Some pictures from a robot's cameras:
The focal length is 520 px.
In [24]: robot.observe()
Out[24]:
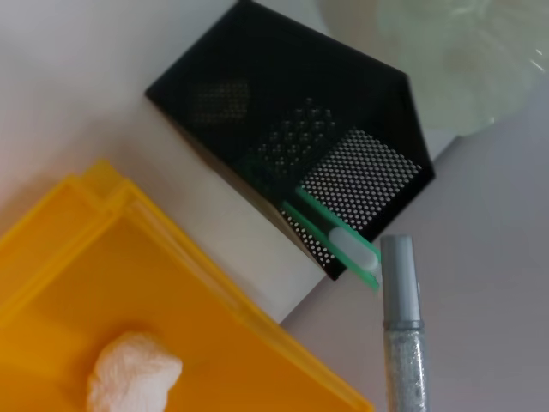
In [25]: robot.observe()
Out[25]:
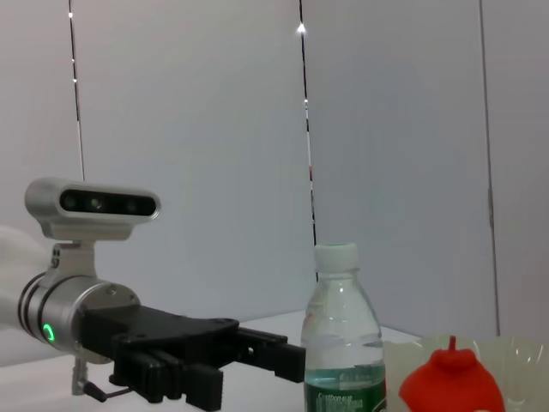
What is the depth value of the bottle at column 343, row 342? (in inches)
14.3
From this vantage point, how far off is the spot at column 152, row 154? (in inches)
33.8
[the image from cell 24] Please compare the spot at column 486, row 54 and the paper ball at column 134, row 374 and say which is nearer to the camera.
paper ball at column 134, row 374
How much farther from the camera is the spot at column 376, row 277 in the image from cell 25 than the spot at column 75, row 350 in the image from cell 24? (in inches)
20.9
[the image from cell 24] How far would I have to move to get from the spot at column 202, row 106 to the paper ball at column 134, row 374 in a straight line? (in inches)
6.4
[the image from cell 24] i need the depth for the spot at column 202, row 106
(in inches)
9.3
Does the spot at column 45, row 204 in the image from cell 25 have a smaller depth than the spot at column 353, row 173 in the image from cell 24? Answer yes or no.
No
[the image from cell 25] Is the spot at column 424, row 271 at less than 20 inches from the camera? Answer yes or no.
No
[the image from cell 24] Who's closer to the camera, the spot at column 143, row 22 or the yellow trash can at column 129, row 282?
spot at column 143, row 22
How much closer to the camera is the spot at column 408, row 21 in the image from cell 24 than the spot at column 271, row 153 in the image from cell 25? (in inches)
24.1
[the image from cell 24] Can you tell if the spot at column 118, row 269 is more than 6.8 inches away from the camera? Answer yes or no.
Yes
